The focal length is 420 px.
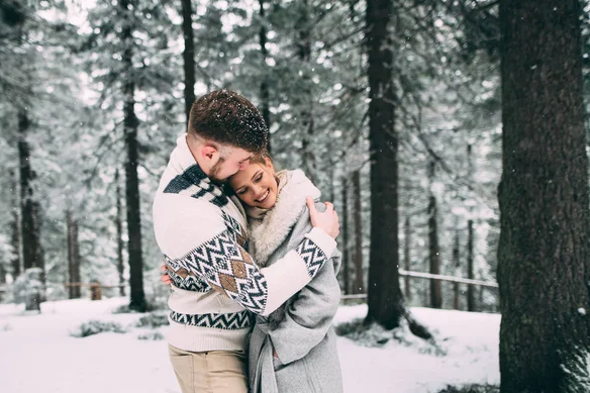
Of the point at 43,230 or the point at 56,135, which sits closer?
the point at 56,135

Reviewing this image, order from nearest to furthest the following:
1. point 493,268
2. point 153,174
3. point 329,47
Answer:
point 329,47 < point 153,174 < point 493,268

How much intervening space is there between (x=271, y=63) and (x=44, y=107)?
6895mm

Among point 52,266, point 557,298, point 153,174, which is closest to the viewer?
point 557,298

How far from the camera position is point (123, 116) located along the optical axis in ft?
41.4

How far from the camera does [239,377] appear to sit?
2.26 meters

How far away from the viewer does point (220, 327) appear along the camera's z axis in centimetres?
225

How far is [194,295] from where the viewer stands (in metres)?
2.25

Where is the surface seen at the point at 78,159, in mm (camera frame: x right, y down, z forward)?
(-6655, -1147, 12851)

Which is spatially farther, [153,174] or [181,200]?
[153,174]

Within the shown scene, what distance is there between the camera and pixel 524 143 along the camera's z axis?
4.13 m

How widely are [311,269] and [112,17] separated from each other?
11894 millimetres

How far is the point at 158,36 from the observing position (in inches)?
464

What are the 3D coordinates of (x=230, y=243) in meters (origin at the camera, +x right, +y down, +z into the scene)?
(-0.30, 0.22, 1.97)

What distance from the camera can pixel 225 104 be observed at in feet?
6.73

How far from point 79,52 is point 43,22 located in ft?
7.14

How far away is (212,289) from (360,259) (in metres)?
18.5

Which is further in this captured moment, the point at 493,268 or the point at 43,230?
the point at 493,268

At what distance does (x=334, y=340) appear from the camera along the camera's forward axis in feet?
7.66

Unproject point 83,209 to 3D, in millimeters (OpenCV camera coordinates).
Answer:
(-6319, 393, 12483)

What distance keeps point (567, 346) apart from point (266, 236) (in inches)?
131

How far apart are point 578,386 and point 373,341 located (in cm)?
445

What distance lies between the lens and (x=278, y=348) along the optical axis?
2064mm
